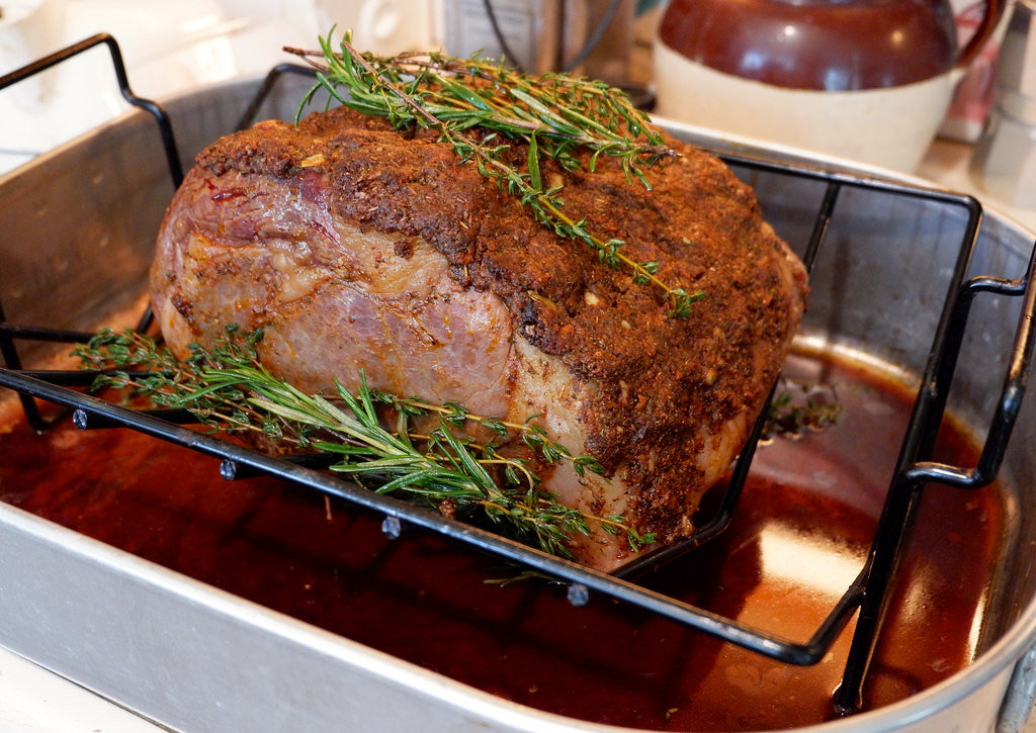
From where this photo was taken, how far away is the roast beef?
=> ~47.8 cm
